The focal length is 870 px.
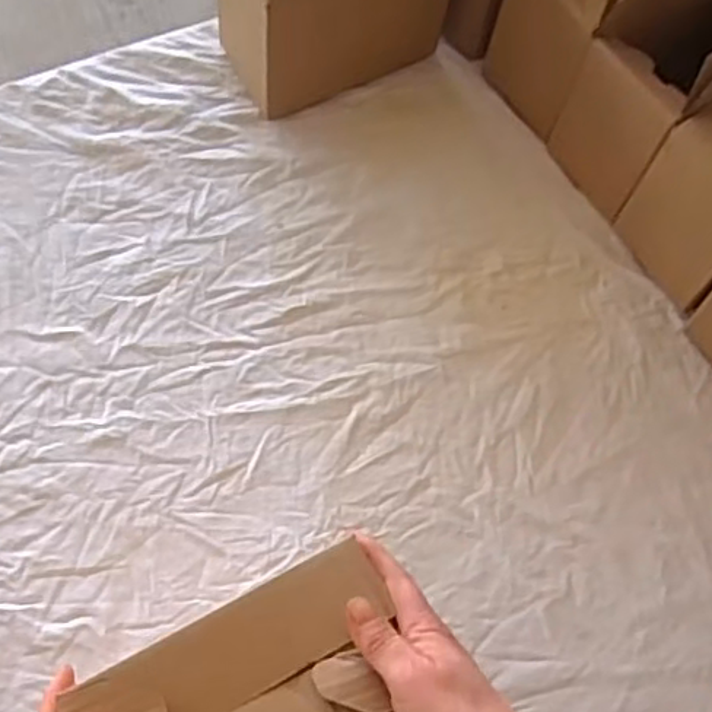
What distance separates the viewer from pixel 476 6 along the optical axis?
91.6 cm

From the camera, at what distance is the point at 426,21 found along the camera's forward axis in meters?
0.925

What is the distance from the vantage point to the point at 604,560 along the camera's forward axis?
0.704 metres

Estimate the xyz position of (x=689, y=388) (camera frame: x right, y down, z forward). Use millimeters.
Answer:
(287, 34, 797)

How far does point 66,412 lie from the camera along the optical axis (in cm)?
71.3

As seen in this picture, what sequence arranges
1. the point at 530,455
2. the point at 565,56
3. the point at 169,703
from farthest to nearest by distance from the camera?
1. the point at 565,56
2. the point at 530,455
3. the point at 169,703

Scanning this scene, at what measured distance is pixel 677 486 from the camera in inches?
29.44

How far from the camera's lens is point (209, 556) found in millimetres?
666

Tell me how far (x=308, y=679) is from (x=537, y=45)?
639 millimetres

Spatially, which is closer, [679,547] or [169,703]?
[169,703]

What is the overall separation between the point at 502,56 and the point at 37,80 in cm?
45.5

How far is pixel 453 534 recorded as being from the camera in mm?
699

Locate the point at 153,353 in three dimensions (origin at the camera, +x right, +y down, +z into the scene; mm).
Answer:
(-177, 0, 750)

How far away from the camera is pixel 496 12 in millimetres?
898

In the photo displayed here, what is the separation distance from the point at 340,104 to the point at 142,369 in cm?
36.0

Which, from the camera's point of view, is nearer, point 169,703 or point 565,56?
point 169,703

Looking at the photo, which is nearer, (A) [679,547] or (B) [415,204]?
(A) [679,547]

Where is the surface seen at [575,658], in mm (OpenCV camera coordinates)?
(168, 234, 662)

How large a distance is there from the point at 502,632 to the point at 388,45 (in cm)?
58.3

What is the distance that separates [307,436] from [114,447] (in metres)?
0.161

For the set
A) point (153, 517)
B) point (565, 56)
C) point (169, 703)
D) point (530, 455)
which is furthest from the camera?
point (565, 56)

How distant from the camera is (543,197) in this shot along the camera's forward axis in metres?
0.886

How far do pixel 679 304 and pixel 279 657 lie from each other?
0.528 m
